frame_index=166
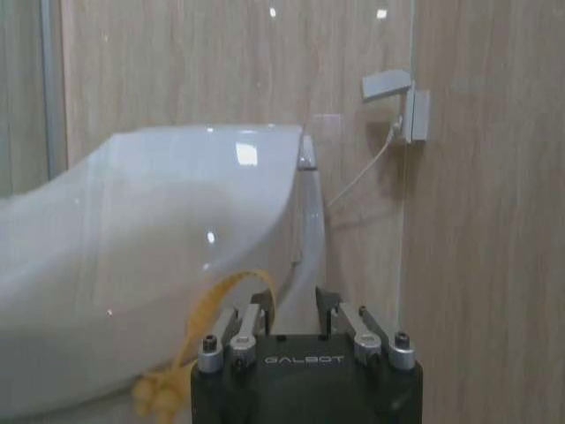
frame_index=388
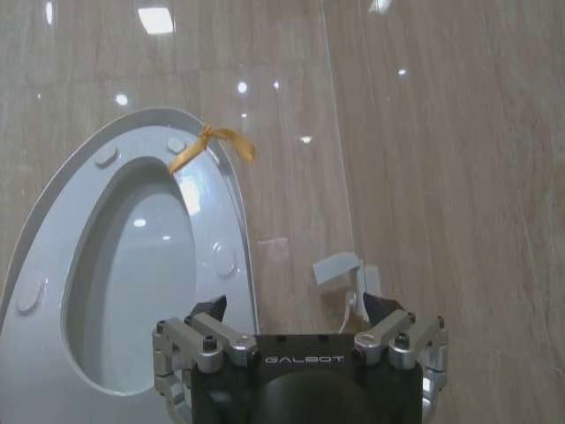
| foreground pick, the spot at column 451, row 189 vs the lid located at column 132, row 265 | the spot at column 451, row 189 |
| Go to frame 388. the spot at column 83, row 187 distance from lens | 20.3 in |
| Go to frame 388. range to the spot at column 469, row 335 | 14.6 in |
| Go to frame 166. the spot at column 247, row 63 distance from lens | 31.7 in |
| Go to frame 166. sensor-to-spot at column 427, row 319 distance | 21.0 in |
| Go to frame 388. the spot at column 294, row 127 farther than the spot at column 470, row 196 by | 19.3 in |
